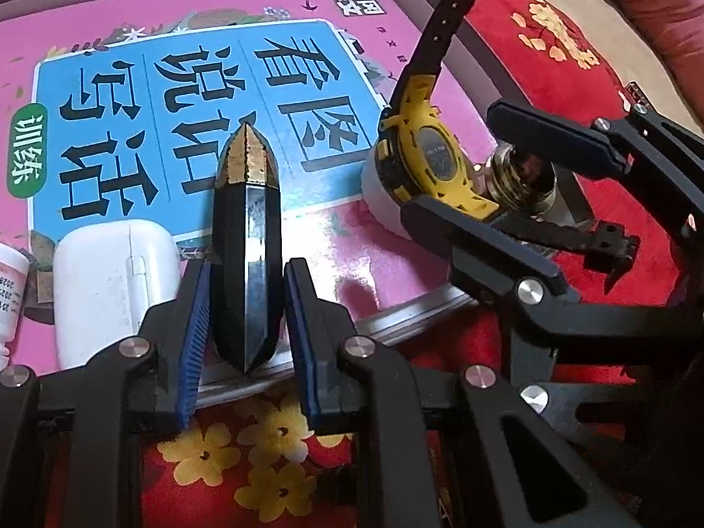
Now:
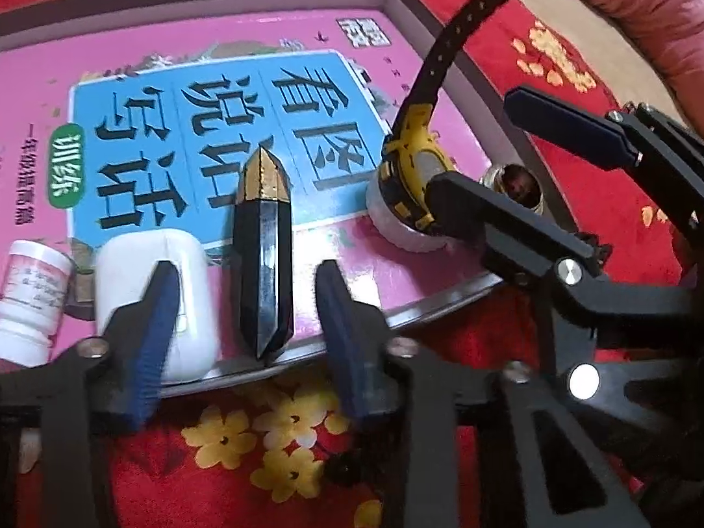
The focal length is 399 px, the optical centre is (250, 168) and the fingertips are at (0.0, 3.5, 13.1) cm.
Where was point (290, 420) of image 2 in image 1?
[277, 433]
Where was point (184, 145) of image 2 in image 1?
[156, 124]
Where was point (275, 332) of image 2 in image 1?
[259, 341]
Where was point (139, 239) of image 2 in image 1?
[100, 232]
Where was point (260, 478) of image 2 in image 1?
[245, 497]
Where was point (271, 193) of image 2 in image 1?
[257, 177]
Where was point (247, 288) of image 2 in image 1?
[229, 287]
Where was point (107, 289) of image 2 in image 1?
[66, 290]
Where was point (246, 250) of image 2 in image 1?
[228, 242]
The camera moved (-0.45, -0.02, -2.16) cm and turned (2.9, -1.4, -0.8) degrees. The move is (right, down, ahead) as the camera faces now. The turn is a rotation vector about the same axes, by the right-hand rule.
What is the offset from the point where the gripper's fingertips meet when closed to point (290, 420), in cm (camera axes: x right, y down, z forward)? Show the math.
Same point in image 1: (277, 433)
Lens distortion: significant, but it mostly cancels in the depth
Corrected for the turn = (277, 433) rotated by (-2.9, 1.4, 0.8) degrees = (284, 464)
Parallax in y = 464 - 420 = 44 px
Pixels from centre = 464 - 168 = 296 px
Depth = (focal length * move down - pixels from centre * move ahead) / parallax = (399 * (-0.02) - 296 * (-2.16)) / 44 = (-7.98 - (-639.36)) / 44 = 631.38 / 44 = 14.3 cm
Right of the camera ~ 1.7 cm
Down from the camera ~ 10.6 cm
From the fingertips = (right, down, depth) - fingertips = (1.7, 10.6, 14.3) - (0.0, 3.5, 13.1) = (1.7, 7.1, 1.2) cm
Between the fingers? no
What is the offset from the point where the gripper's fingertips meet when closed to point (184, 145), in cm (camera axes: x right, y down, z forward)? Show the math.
Same point in image 1: (156, 124)
Lens distortion: too large to triangulate
Estimated depth ~ 19.4 cm
Right of the camera = (x - centre x) * depth / focal length = (184 - 250) * 19.4 / 399 = -3.2 cm
Down from the camera = (y - centre y) * depth / focal length = (145 - 168) * 19.4 / 399 = -1.1 cm
From the fingertips = (right, down, depth) - fingertips = (-3.2, -1.1, 19.4) - (0.0, 3.5, 13.1) = (-3.2, -4.6, 6.3) cm
Between the fingers? no
